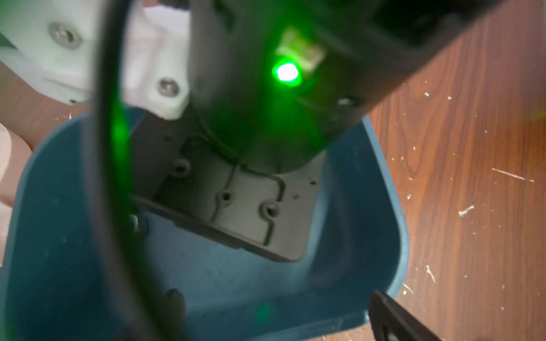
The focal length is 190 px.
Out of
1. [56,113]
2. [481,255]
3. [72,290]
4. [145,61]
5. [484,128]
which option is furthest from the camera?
[56,113]

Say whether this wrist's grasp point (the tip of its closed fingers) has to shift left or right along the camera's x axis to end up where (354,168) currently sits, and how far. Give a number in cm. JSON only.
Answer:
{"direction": "right", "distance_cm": 6.4}

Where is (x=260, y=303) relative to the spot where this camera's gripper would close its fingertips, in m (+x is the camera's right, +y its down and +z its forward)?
(-0.011, 0.041, 0.064)

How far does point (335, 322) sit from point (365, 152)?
10.1 cm

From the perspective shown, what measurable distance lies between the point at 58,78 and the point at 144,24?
39 mm

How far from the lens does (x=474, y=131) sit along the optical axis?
205 millimetres

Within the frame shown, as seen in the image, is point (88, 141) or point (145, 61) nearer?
point (145, 61)

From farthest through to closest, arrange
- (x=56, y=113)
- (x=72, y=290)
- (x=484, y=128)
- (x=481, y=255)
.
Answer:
(x=56, y=113) → (x=484, y=128) → (x=481, y=255) → (x=72, y=290)

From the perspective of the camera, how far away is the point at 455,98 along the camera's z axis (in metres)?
0.216

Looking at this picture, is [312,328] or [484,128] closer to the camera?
[312,328]

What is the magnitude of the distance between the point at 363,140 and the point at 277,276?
125mm

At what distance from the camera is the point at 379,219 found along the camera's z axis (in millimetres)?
131

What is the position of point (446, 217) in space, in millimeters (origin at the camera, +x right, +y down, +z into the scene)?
(164, 28, 181)

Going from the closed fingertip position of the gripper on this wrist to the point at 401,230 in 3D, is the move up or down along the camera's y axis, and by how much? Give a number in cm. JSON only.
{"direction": "up", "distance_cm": 2.6}

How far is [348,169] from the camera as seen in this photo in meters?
0.161

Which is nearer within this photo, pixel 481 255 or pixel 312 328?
pixel 312 328

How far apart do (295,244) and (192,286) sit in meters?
0.141

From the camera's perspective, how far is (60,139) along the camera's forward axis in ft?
0.481

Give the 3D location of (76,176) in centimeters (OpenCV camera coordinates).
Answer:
(-16.6, -0.7, 16.1)

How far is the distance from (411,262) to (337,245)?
6.7 cm

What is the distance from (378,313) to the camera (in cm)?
8.3

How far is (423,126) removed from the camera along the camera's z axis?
20.8 cm

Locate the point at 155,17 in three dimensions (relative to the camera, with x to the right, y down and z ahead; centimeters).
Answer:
(-3.9, -5.2, 6.4)

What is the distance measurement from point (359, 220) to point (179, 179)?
0.140 metres

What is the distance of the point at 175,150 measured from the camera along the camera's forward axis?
0.061 m

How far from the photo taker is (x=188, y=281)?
0.557 feet

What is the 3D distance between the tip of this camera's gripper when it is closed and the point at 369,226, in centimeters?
8.8
